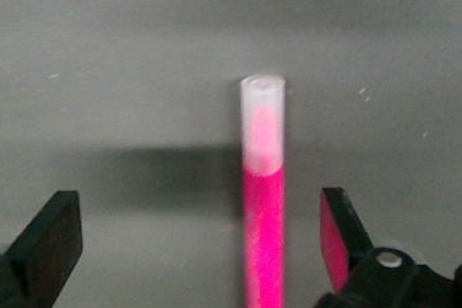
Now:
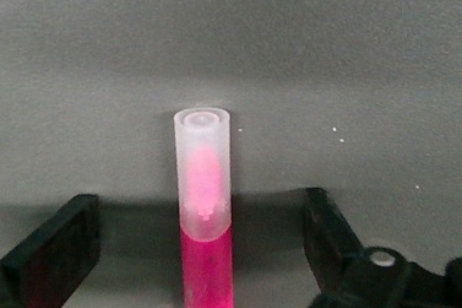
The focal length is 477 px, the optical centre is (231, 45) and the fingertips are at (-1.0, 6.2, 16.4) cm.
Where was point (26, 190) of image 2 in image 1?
[113, 138]
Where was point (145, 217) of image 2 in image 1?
[215, 158]
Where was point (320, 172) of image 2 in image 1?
[350, 126]
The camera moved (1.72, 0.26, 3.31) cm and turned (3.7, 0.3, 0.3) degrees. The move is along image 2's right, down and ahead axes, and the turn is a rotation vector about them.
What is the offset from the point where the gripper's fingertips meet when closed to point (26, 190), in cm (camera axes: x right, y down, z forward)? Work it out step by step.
In image 1: (113, 138)
Lens distortion: small
Corrected for the turn = (113, 138) rotated by (-3.7, -0.3, -0.3) degrees = (109, 171)
Parallax in x = 109 - 26 = 83 px
Pixels from centre = 109 - 231 = -122 px
Depth = (focal length × move right - pixels from centre × move ahead) / parallax = (477 × 1.72 - (-122) × 3.31) / 83 = (820.44 - (-403.82)) / 83 = 1224.26 / 83 = 14.8 cm
Right of the camera = (x - centre x) × depth / focal length = (26 - 231) × 14.8 / 477 = -6.4 cm
Down from the camera = (y - centre y) × depth / focal length = (190 - 45) × 14.8 / 477 = 4.5 cm
From the fingertips = (right, down, depth) - fingertips = (-6.4, 4.5, 14.8) - (-1.0, 6.2, 16.4) = (-5.4, -1.7, -1.6) cm
Is that point where the fingertips would close? no
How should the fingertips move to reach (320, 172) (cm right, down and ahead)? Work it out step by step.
In image 1: (350, 126)
Lens distortion: small
Corrected for the turn = (350, 126) rotated by (-3.7, -0.3, -0.3) degrees = (349, 157)
Parallax in x = 349 - 320 = 29 px
Pixels from centre = 349 - 231 = 118 px
Depth = (focal length × move right - pixels from centre × move ahead) / parallax = (477 × 1.72 - 118 × 3.31) / 29 = (820.44 - 390.58) / 29 = 429.86 / 29 = 14.8 cm
Right of the camera = (x - centre x) × depth / focal length = (320 - 231) × 14.8 / 477 = 2.8 cm
Down from the camera = (y - centre y) × depth / focal length = (172 - 45) × 14.8 / 477 = 3.9 cm
From the fingertips = (right, down, depth) - fingertips = (2.8, 3.9, 14.8) - (-1.0, 6.2, 16.4) = (3.8, -2.3, -1.6) cm
Is that point where the fingertips would close? no
